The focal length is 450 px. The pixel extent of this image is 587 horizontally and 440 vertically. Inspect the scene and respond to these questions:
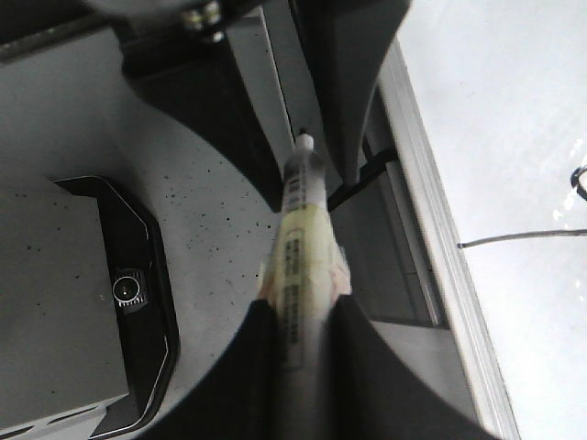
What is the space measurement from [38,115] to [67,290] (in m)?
0.579

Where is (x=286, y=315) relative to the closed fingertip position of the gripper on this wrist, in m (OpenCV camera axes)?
(-0.003, -0.007, -0.013)

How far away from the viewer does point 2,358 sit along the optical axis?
520 mm

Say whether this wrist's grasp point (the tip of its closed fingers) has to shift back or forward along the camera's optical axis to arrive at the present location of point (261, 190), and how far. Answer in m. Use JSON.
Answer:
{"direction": "forward", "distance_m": 0.027}

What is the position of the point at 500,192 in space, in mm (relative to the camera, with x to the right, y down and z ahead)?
(116, -10, 258)

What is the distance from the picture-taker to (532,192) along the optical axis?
0.812 feet

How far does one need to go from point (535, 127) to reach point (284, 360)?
21.5 cm

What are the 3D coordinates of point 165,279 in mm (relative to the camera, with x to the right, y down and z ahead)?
(-292, 152, 998)

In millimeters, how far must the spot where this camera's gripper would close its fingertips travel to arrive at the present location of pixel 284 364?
25

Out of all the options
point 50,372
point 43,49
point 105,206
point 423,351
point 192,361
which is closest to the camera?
point 43,49

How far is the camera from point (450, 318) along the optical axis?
0.898 ft

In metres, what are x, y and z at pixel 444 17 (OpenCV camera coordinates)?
(0.089, -0.117, 0.274)

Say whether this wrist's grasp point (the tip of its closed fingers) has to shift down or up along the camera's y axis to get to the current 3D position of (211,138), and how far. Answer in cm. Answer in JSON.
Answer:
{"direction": "up", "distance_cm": 5.1}

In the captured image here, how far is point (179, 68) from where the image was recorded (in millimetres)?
101

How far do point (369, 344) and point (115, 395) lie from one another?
2.570ft

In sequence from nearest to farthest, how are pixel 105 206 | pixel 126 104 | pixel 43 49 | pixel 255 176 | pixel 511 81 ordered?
pixel 43 49, pixel 255 176, pixel 511 81, pixel 105 206, pixel 126 104

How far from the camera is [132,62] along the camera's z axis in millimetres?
98

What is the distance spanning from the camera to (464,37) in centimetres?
26.7

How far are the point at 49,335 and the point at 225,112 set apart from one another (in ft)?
2.042

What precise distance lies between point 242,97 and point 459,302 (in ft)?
0.690

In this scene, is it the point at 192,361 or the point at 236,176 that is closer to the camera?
the point at 192,361

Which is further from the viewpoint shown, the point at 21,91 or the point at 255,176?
the point at 21,91

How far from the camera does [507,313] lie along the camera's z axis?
0.258m

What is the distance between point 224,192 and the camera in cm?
110.5

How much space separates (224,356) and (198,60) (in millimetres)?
64

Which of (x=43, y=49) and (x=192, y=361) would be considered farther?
(x=192, y=361)

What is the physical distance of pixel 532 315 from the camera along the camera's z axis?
25.0cm
